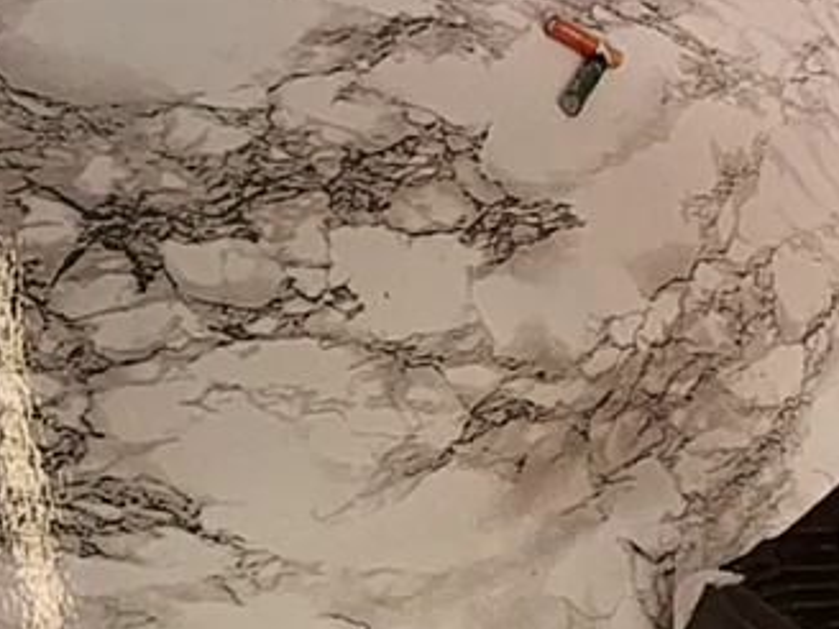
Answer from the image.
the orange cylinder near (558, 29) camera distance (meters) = 0.397
